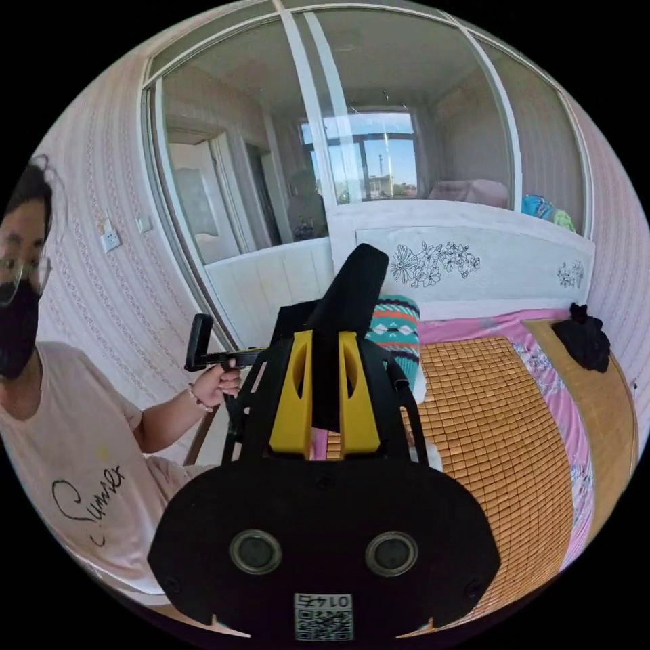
Prompt: Tell me if the point at (491, 361) is beyond 1200 mm from the camera.
Response: No

Prompt: 800 mm — is the point at (411, 358) closer than that to the camera?
Response: Yes

Prompt: Tell me how far into the scene the point at (296, 487) sits, measured from the camera. Roughly is fine. Use a full sentence.
Response: The camera is separated from the point at (296, 487) by 42 mm.

Prompt: So how far away from us is the point at (469, 477) in this picture? Roughly is fine. Use a full sentence.
Response: Looking through the camera, the point at (469, 477) is about 374 mm away.

Prompt: The point at (442, 440) and the point at (439, 290): which one is nearer to the camera? Use a full sentence.
Response: Of the point at (442, 440) and the point at (439, 290), nearest the camera position is the point at (442, 440).

Prompt: I'm checking: the point at (494, 309) further than 330 mm from the camera?
Response: Yes

